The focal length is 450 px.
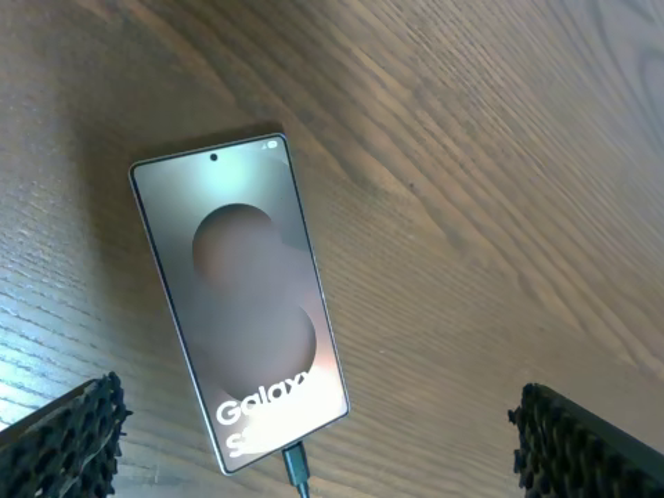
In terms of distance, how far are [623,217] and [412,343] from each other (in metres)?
0.259

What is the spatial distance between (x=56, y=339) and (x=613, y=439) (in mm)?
205

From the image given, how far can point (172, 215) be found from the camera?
205 millimetres

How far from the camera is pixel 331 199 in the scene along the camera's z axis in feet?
0.838

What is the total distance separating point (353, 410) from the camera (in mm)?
273

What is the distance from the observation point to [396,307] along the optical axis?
28.4 cm

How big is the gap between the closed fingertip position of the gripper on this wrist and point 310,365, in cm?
15.2

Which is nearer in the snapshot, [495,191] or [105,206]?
[105,206]

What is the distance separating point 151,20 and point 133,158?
0.063 m

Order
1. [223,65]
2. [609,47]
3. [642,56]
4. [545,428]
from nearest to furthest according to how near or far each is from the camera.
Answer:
[545,428]
[223,65]
[609,47]
[642,56]

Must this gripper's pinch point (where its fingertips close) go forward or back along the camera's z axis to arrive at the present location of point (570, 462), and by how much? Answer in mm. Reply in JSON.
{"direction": "back", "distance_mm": 19}

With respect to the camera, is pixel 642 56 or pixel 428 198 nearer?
pixel 428 198

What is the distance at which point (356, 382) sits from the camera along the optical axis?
0.895 feet

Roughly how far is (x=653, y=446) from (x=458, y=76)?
0.444 m

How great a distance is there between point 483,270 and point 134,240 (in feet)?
0.756

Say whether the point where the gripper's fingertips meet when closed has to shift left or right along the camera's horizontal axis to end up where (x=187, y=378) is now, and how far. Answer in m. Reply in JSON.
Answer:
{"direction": "left", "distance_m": 0.070}

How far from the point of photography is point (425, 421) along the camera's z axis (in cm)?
30.3

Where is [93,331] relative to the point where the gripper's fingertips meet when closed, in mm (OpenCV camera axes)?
(-105, 3, 104)

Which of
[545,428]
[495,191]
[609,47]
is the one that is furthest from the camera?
[609,47]

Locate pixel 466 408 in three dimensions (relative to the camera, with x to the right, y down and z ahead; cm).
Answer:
(9.7, 11.5, 32.2)

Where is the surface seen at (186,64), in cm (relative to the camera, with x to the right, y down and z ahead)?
(-6.9, -8.7, 21.1)

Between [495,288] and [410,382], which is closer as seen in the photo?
[410,382]

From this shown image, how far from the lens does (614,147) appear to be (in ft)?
1.293

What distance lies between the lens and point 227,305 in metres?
0.220

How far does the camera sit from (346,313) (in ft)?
0.873

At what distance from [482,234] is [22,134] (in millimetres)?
272

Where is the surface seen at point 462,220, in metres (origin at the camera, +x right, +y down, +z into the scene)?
(0.089, -0.019, 0.307)
